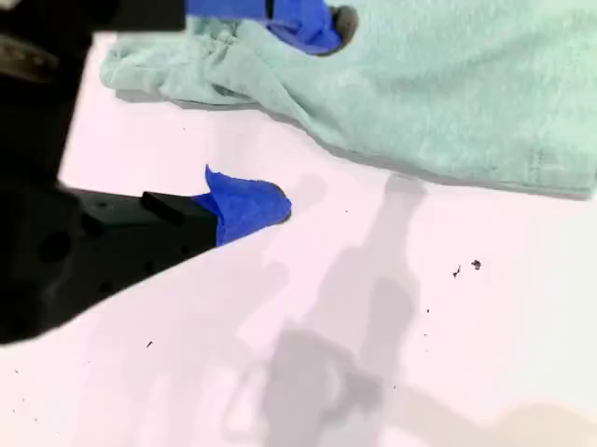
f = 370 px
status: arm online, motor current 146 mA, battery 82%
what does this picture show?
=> a black gripper with blue-covered fingertips is over a white surface with some dark specks, next to a piece of light mint-green fabric.
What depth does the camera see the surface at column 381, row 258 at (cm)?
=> 14.8
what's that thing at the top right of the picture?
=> it's a piece of light mint-green fabric, maybe some clothing.
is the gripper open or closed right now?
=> it's open
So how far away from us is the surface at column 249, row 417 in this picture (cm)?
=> 16.4
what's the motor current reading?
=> 146 mA
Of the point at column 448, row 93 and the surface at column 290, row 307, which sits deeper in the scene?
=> surface at column 290, row 307
